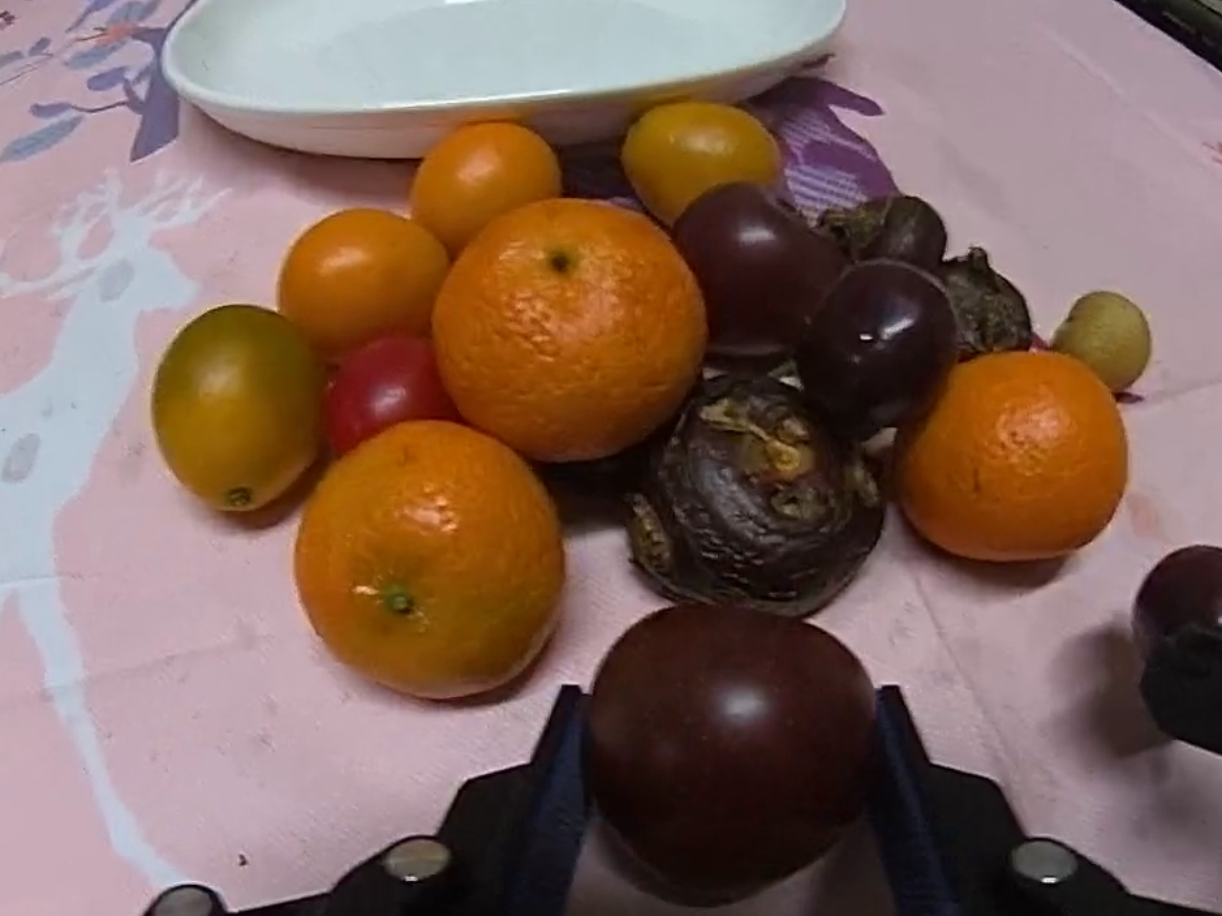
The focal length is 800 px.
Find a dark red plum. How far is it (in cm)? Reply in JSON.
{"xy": [730, 765], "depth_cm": 9.4}
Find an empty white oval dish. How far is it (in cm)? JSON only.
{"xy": [506, 35], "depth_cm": 26.2}
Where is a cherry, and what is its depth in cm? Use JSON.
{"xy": [1209, 596], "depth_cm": 10.7}
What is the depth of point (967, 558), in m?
0.152
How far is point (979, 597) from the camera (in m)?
0.147
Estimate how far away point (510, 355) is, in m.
0.113
